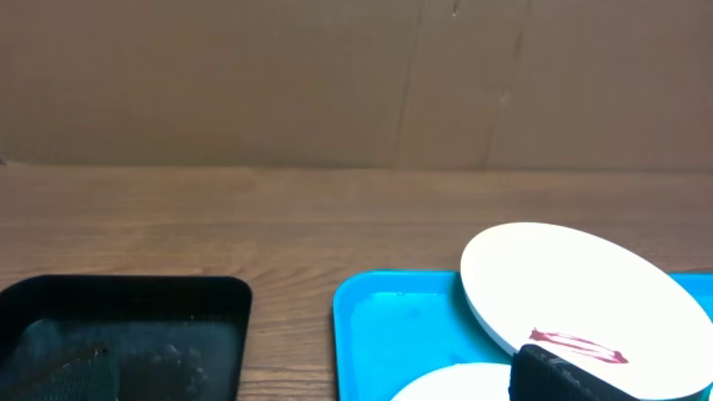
Query: How far does the camera sit from the white plate located at (x=576, y=294)? Use cm. Format: JSON
Result: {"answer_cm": 36.8}
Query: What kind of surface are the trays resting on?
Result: A brown wood-grain surface
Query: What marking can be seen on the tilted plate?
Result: It has a streaky dark pink or red smear near its lower edge.
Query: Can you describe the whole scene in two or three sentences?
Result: A black tray sits on the left and a bright blue tray on the right, on a brown wood-grain surface with a plain brown panel behind. A white plate with a reddish smear is tilted above the blue tray, with a dark gripper part at its lower edge. Another white plate is partly visible below it in the blue tray.
Query: How far do the fingertips need to slide left or right to match up with the white plate located at (x=576, y=294)? Use cm. Format: JSON Count right as positive.
Result: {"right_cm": 24.0}
Query: Determine the axial distance between the fingertips and the tray located at (x=395, y=320). Use cm. Format: JSON
Result: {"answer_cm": 19.8}
